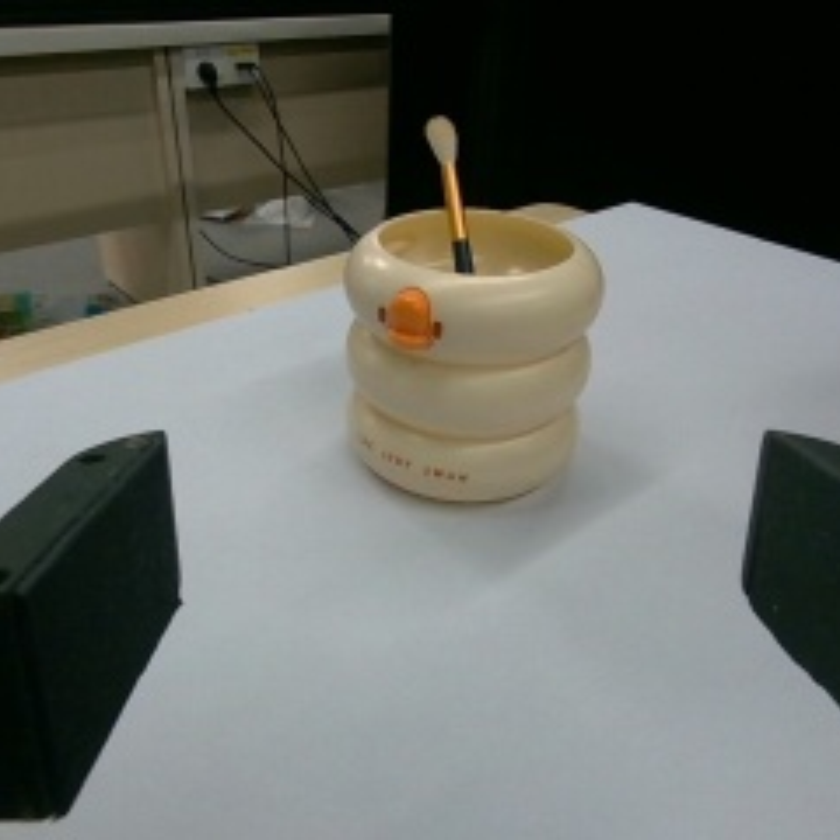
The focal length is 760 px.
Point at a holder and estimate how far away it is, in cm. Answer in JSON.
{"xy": [470, 355], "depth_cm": 27.4}
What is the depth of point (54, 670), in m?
0.070
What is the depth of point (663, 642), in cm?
26.0
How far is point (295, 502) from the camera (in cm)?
31.8
